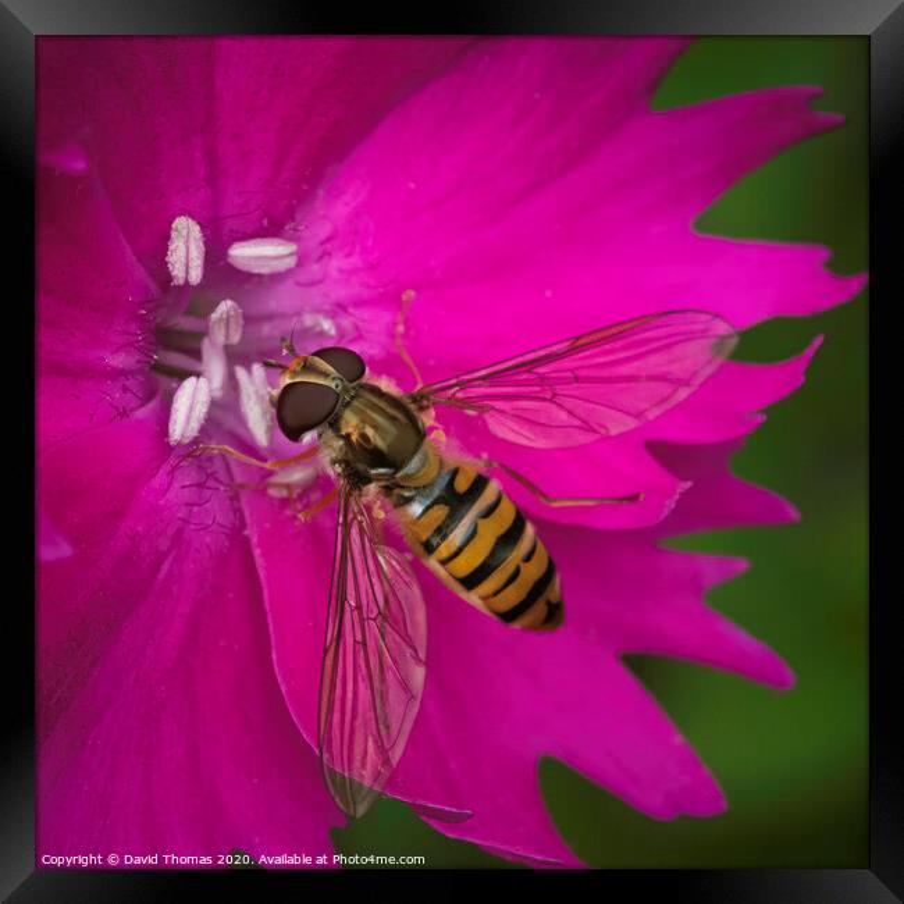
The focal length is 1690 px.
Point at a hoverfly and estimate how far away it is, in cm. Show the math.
Pixel: (456, 506)
Endpoints: (319, 744), (682, 310)
Span in the image = √((682 - 319)² + (744 - 310)²) = 566 px
True span ≈ 1.4 cm
Distance = focal length · true span / span in the image = 1690 · 1.4 / 566 = 4.2 cm
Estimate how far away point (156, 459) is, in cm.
4.5
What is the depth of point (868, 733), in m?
0.046
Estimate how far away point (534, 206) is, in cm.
4.5
